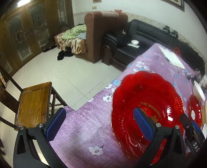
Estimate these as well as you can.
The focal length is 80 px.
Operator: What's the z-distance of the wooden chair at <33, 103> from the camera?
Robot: Around 443 mm.
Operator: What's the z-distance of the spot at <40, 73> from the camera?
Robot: Around 1357 mm.
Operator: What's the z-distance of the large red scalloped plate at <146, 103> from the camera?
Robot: Around 167 mm.
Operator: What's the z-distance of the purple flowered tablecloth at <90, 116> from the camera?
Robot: Around 150 mm.
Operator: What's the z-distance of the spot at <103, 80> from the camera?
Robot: Around 1202 mm.
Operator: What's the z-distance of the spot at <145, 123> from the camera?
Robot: Around 71 mm.
